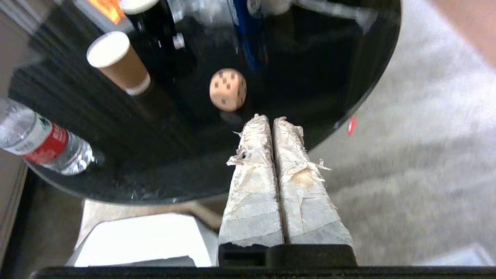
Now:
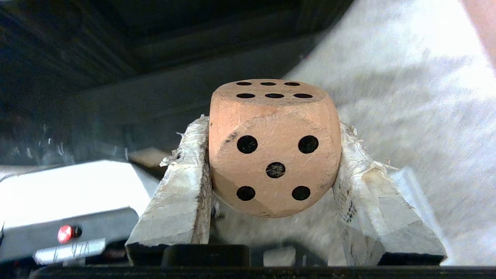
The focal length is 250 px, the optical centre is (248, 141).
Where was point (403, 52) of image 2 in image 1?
[449, 124]
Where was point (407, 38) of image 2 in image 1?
[450, 112]
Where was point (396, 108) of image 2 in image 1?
[451, 178]
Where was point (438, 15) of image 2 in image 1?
[480, 90]
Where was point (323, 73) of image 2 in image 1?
[367, 145]
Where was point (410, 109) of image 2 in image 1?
[468, 180]
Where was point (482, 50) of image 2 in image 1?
out of view
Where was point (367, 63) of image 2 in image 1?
[412, 136]
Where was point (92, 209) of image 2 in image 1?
[158, 255]
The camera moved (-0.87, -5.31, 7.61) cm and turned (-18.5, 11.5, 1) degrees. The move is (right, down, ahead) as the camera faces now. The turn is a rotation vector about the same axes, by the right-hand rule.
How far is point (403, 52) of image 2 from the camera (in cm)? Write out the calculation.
Match in image 1: (449, 124)
Lens distortion: small
With the camera's turn undone = (449, 124) rotated by (18.5, -11.5, -1) degrees = (387, 43)
Disparity in x = 387 - 403 = -16 px
Pixels from centre = 387 - 248 = 139 px
Depth = (focal length × move right - pixels from centre × move ahead) / disparity = (250 × (-0.87) - 139 × 7.61) / (-16) = (-217.5 - 1057.79) / (-16) = -1275.29 / (-16) = 79.7 cm
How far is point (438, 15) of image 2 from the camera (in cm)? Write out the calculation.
Match in image 1: (480, 90)
Lens distortion: small
With the camera's turn undone = (480, 90) rotated by (18.5, -11.5, -1) degrees = (419, 9)
Disparity in x = 419 - 438 = -19 px
Pixels from centre = 419 - 248 = 171 px
Depth = (focal length × move right - pixels from centre × move ahead) / disparity = (250 × (-0.87) - 171 × 7.61) / (-19) = (-217.5 - 1301.31) / (-19) = -1518.81 / (-19) = 79.9 cm
